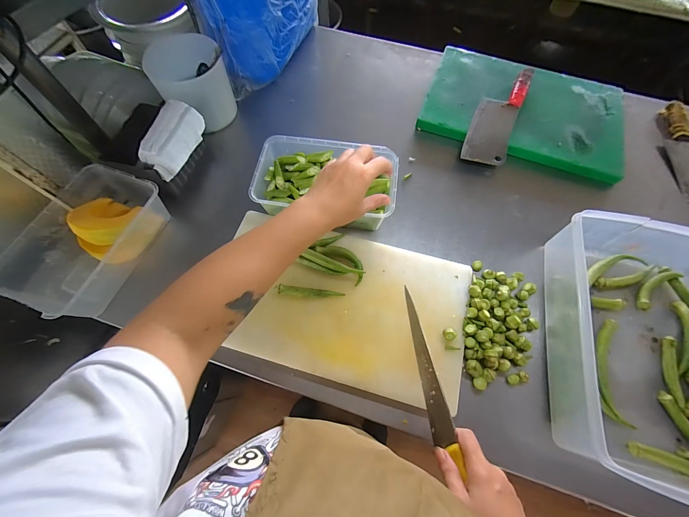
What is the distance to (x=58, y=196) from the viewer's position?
19.22 inches

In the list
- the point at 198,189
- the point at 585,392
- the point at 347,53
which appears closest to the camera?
the point at 585,392

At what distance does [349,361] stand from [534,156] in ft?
1.919

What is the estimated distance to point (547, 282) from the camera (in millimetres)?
517

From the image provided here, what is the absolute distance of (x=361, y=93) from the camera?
72.6 cm

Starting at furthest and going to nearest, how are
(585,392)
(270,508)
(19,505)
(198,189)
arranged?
(198,189), (585,392), (270,508), (19,505)

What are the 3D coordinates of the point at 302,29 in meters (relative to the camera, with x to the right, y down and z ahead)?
(-0.108, -0.581, 0.737)

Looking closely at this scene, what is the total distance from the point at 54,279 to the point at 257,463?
540mm

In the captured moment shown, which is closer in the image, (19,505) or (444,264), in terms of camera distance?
(19,505)

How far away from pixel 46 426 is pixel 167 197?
0.461m

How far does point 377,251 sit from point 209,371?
1.854ft

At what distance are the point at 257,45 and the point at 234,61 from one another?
0.219 feet

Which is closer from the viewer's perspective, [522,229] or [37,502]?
[37,502]

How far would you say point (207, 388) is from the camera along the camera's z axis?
75.3cm

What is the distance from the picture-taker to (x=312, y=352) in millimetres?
460

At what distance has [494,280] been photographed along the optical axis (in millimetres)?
505

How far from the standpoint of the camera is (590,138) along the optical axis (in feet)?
2.125

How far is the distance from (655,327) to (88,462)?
0.750 meters

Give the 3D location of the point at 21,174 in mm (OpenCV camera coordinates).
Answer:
(-489, -127, 440)

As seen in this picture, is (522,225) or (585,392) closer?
(585,392)

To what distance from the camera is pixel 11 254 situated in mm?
450

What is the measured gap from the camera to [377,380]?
1.468ft

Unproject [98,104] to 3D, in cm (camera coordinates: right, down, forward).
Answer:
(-57.9, -36.2, 68.3)
